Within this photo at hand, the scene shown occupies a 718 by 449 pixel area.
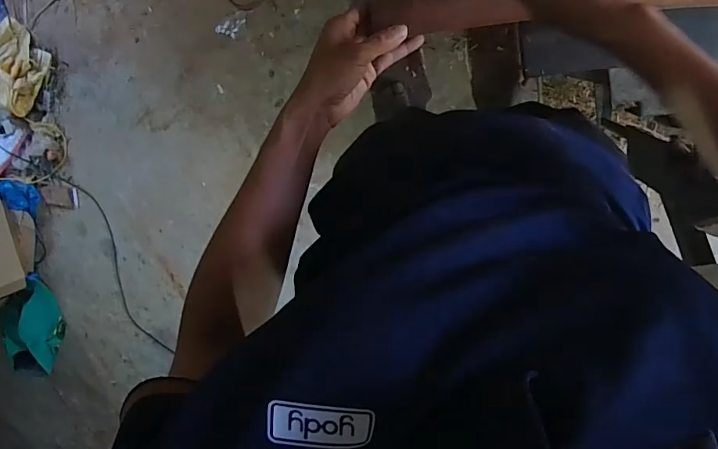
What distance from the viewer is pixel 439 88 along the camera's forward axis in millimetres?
1194

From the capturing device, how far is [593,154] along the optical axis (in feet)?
1.216

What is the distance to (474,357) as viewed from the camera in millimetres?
169

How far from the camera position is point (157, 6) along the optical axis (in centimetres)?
123.0

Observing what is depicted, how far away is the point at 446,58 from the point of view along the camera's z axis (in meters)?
1.170

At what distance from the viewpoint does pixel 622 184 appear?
0.361 m

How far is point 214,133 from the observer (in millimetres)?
1327

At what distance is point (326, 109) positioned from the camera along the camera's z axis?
0.411 metres

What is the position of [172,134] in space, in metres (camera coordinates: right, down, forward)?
(-0.569, -0.240, 1.350)

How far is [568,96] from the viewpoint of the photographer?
1.126 m
